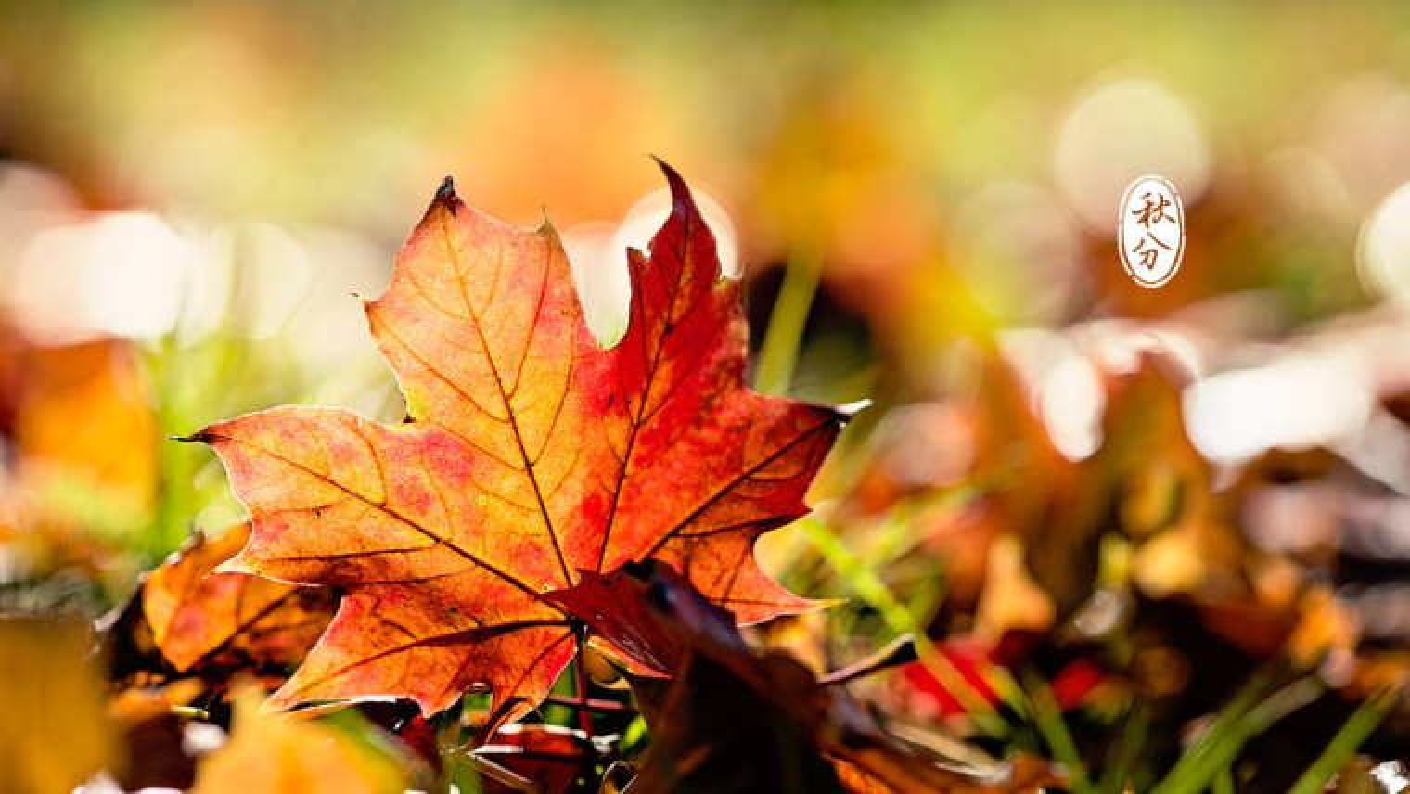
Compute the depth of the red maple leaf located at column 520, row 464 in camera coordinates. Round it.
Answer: ~39 centimetres
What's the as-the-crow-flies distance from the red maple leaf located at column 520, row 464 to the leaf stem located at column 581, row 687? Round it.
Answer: ~4 centimetres
